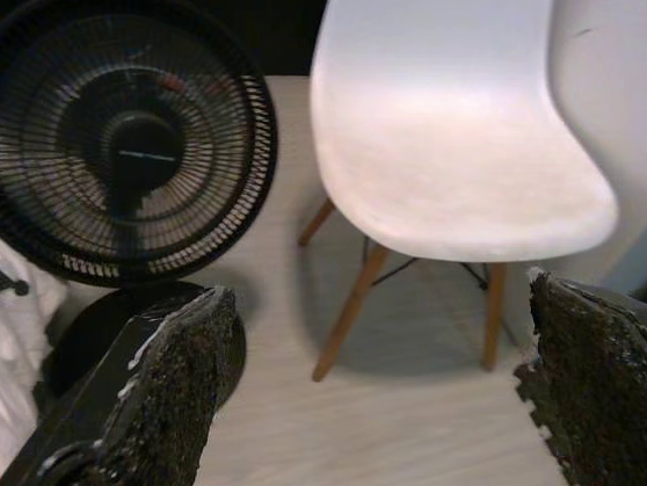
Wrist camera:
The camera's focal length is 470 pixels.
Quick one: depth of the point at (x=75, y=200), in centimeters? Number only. 55.5
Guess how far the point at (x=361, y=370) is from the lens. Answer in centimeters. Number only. 93.5
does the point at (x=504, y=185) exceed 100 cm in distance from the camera No
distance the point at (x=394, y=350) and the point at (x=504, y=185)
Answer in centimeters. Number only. 43.6
